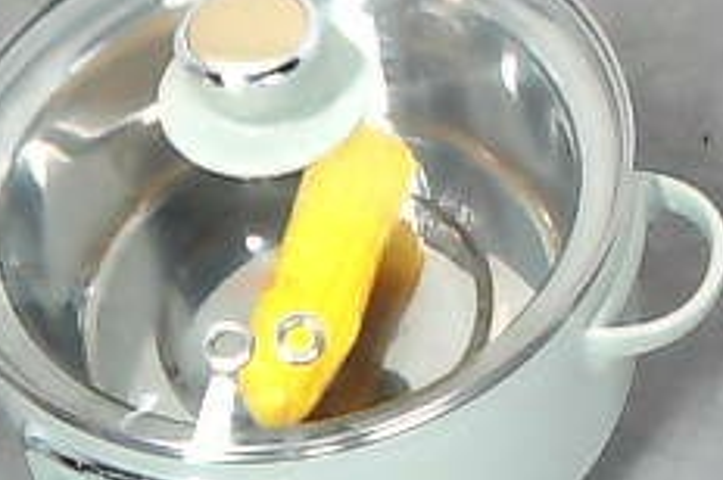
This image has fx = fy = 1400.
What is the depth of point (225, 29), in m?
0.432
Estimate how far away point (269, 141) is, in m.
0.440
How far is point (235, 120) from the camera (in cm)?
43.8
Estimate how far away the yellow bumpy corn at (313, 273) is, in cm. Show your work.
Actual size ~ 3.5 cm
Edges: (279, 261), (369, 294)
Size in pixels = sqrt((369 - 279)**2 + (294 - 261)**2) = 96 px
Depth = focal length * actual size / size in pixels = 1400 * 3.5 / 96 = 51.0 cm
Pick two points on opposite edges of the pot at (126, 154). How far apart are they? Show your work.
Actual size ~ 23.6 cm
Edges: (22, 437), (616, 59)
Size in pixels = sqrt((616 - 22)**2 + (437 - 59)**2) = 704 px
